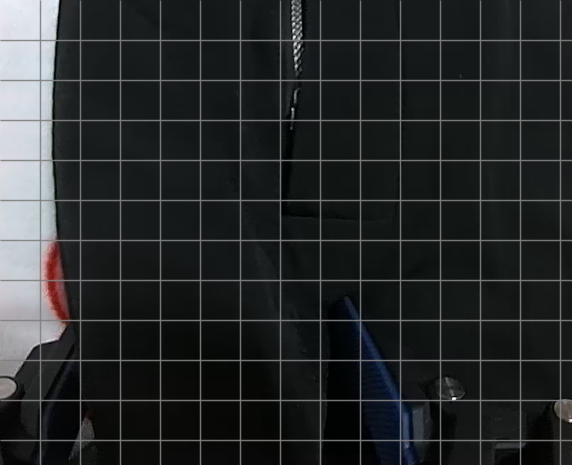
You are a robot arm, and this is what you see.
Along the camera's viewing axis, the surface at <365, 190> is 11.6 centimeters out.
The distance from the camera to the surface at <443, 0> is 13.3 centimeters.
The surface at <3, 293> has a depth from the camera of 9.6 centimeters.
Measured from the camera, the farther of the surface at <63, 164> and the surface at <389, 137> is the surface at <389, 137>.
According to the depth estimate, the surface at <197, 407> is 8.6 centimeters from the camera.
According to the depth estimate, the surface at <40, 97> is 10.7 centimeters from the camera.
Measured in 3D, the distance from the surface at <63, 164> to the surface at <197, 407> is 6.3 centimeters.
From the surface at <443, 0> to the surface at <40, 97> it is 14.1 centimeters.
